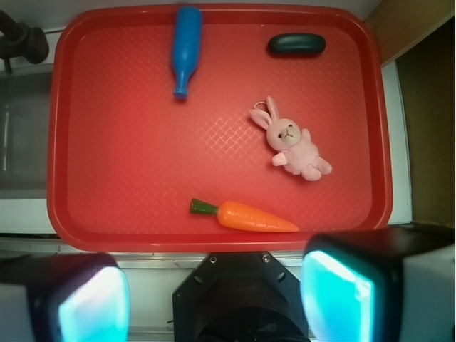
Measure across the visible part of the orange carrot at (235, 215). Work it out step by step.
Real size ≈ 13.1 cm
Edge pixels: (190, 205), (298, 229)
Size in the image = √((298 - 190)² + (229 - 205)²) = 111 px
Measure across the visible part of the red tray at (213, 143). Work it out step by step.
Real size ≈ 42.2 cm
Edge pixels: (50, 128), (386, 128)
Size in the image = 386 - 50 = 336 px
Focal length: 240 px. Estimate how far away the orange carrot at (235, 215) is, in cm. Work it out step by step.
Distance from the camera = focal length · real size / size in the image = 240 · 13.1 / 111 = 28.3 cm
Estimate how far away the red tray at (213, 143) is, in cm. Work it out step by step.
Distance from the camera = focal length · real size / size in the image = 240 · 42.2 / 336 = 30.1 cm
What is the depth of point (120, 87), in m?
0.30
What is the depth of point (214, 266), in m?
0.27
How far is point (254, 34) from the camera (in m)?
0.30
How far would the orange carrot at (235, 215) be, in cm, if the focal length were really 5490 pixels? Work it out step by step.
Distance from the camera = focal length · real size / size in the image = 5490 · 13.1 / 111 = 647.9 cm
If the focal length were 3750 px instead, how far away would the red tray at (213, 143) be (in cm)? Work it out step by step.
Distance from the camera = focal length · real size / size in the image = 3750 · 42.2 / 336 = 471.0 cm
